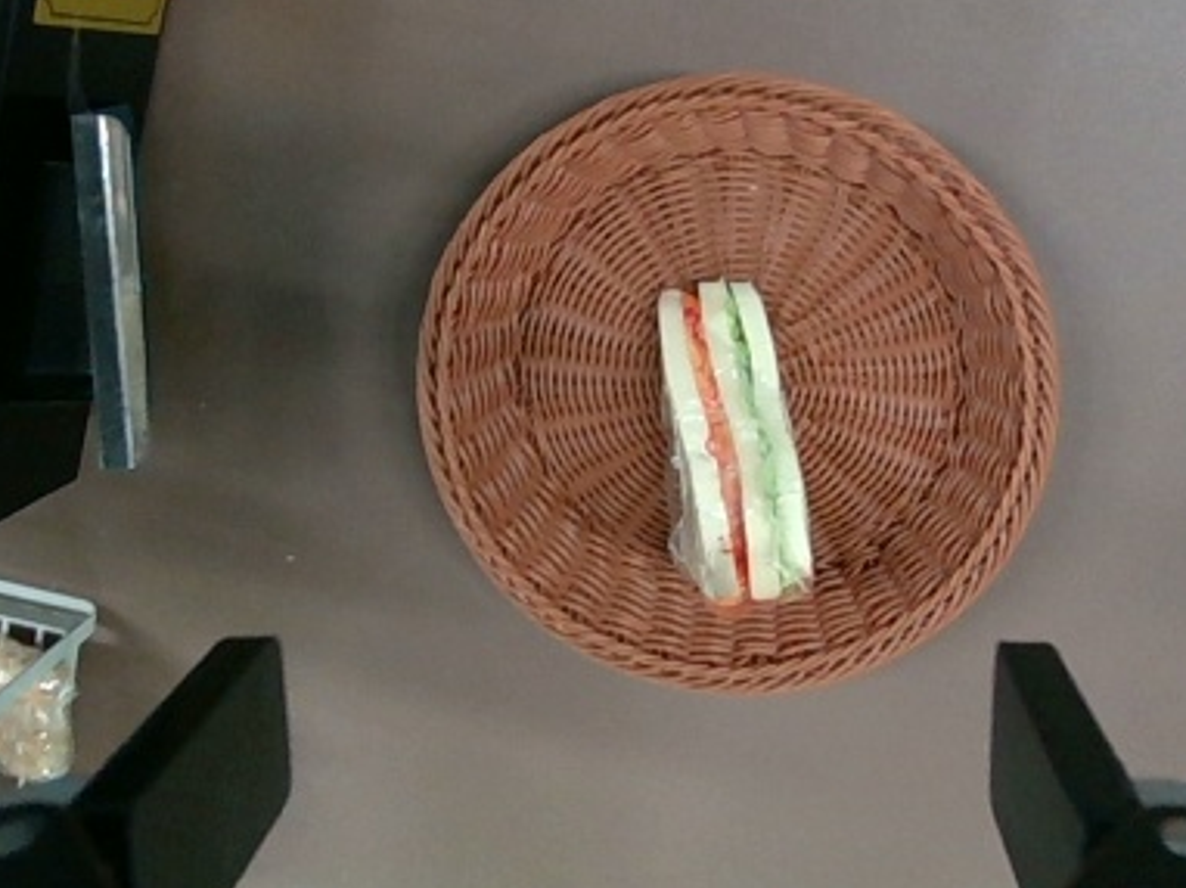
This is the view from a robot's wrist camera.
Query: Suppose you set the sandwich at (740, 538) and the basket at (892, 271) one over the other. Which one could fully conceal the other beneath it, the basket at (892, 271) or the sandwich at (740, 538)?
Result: the basket
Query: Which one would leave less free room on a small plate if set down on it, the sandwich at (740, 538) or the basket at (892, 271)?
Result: the basket
